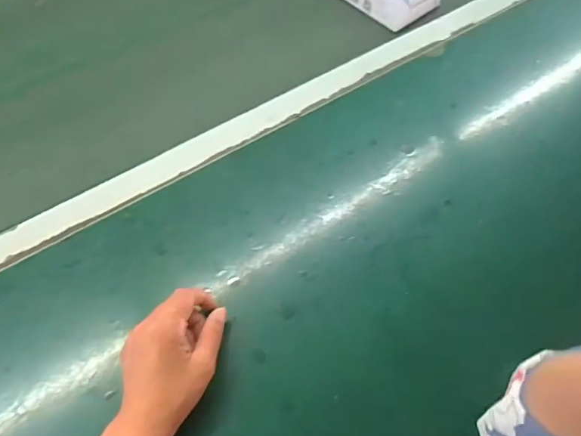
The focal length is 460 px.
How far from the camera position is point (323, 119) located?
55.0cm

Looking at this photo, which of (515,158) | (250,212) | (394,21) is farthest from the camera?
(394,21)

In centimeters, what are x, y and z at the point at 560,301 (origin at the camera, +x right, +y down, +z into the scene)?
(25.4, 7.9, 42.5)

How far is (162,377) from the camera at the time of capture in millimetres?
344

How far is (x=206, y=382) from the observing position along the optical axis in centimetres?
36.7

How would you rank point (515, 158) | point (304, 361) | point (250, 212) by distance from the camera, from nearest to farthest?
point (304, 361), point (250, 212), point (515, 158)

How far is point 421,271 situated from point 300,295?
0.396 ft

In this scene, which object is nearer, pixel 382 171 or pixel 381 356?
pixel 381 356

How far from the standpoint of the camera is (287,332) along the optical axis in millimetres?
420

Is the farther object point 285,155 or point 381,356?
point 285,155

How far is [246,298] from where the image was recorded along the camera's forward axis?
434 millimetres

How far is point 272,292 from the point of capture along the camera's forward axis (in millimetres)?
440

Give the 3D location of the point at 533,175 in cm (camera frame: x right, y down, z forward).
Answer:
(28.7, -4.9, 53.7)

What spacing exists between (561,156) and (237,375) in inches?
17.93

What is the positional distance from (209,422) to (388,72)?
0.456 metres

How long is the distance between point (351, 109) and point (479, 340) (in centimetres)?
30.1

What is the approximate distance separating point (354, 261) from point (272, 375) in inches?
5.33

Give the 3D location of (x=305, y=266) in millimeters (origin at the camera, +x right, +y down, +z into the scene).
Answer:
(15, 49, 452)

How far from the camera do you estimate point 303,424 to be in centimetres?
37.8

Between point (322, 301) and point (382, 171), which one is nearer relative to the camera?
point (322, 301)

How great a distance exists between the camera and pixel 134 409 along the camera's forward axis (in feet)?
1.112

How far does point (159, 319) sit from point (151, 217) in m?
0.133

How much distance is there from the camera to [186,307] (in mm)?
376
